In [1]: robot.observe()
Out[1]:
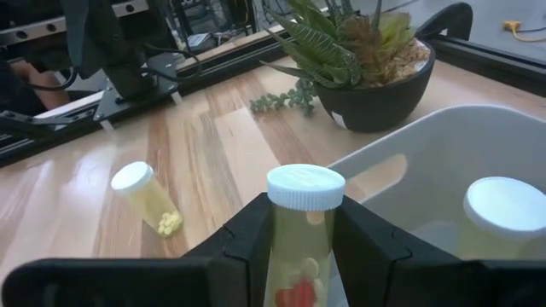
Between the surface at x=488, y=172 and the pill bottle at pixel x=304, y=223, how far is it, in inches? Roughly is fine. 5 inches.
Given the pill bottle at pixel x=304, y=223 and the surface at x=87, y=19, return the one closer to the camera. The pill bottle at pixel x=304, y=223.
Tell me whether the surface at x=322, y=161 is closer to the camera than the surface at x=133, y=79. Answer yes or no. Yes.
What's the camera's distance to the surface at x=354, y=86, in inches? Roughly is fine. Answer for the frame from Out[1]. 8 inches.
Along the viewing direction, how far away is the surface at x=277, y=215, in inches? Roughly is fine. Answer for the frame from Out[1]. 4 inches.
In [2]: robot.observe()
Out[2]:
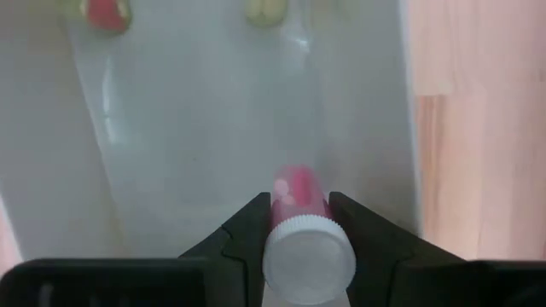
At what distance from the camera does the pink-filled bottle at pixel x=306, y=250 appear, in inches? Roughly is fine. 3 inches.
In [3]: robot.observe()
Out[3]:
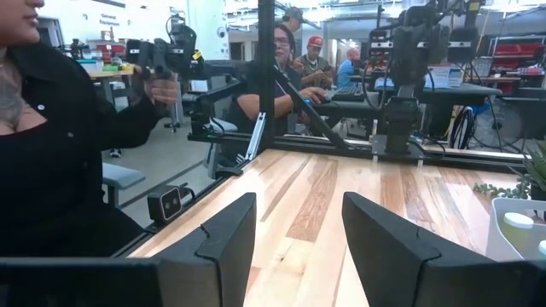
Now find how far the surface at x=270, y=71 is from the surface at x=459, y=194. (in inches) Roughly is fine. 20 inches.
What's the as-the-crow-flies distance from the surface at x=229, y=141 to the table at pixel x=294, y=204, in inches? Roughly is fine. 17 inches.
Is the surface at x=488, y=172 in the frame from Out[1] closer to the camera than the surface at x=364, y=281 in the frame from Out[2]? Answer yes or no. No.
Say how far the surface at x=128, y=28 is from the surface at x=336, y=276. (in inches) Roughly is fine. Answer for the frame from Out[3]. 198 inches.
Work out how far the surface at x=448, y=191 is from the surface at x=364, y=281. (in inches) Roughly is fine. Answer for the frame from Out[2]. 4 inches.
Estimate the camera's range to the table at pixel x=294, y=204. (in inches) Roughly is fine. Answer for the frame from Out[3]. 19 inches.
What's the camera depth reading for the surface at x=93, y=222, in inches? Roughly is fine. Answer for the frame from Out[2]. 5 inches.
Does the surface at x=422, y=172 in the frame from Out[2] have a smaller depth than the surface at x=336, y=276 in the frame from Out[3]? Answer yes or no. Yes.
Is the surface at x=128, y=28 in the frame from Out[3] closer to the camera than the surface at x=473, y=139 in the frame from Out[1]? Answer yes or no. No.
